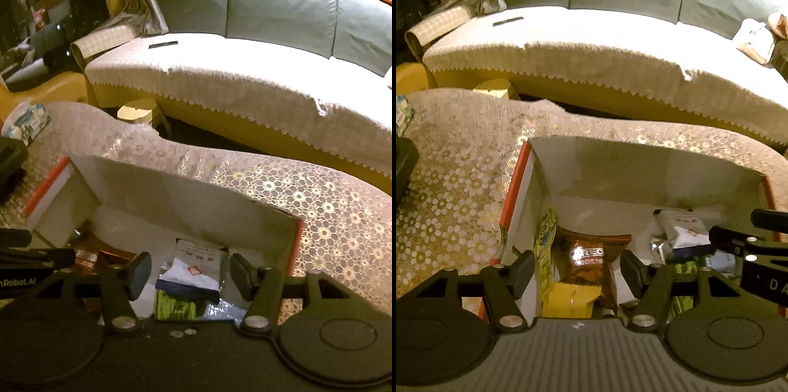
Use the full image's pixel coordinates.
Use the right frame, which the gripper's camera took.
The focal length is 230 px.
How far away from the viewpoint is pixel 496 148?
339 mm

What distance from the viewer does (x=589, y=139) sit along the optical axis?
0.21m

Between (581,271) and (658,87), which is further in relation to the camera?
(658,87)

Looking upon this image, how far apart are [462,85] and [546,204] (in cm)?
103.4

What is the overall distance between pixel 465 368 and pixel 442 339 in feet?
0.04

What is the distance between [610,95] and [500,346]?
90.6 centimetres

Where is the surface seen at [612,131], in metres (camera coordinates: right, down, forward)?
(0.035, -0.107, 0.361)

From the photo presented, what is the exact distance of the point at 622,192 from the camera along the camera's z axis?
27.4cm

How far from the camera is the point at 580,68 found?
2.493 ft

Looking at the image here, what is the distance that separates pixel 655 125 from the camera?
37.4 centimetres

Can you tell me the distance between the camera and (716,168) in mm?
218

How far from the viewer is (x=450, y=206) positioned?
28.7 centimetres

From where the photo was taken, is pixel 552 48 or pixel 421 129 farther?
pixel 552 48

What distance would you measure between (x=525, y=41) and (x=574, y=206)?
30.79 inches

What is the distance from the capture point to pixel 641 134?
0.36 m

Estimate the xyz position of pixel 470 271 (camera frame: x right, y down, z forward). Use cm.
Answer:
(-15.2, 9.6, 24.5)

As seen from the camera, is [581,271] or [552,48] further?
[552,48]
